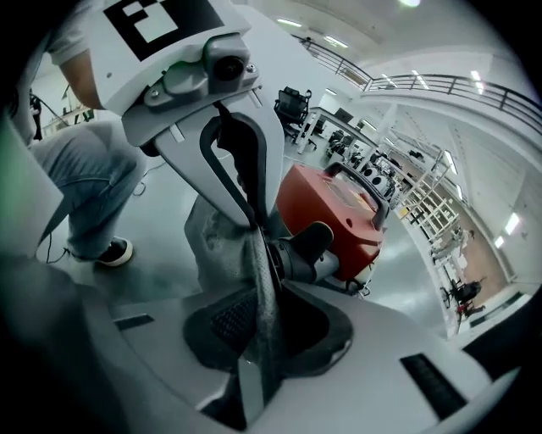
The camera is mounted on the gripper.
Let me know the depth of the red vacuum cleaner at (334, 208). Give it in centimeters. 14.4 cm
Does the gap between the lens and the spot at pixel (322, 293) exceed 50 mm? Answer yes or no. yes
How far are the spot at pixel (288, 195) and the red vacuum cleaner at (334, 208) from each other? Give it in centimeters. 7.1 cm
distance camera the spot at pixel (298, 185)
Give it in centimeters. 17.4 cm
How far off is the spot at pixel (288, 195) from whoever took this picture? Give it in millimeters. 189 mm
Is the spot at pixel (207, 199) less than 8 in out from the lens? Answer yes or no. yes
